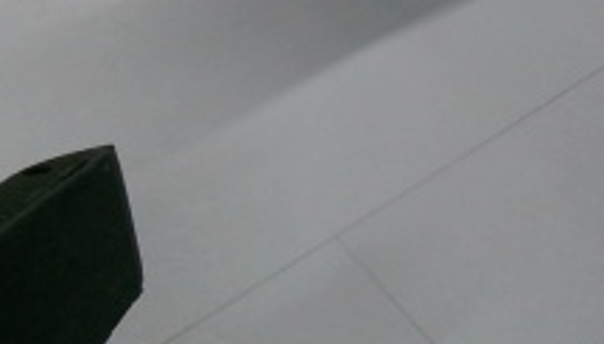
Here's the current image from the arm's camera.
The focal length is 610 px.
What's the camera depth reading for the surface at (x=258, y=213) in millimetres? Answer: 229
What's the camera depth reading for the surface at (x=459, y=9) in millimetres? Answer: 311
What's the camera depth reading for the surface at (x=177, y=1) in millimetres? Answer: 301
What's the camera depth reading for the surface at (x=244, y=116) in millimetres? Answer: 259
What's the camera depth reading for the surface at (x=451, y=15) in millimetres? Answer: 308
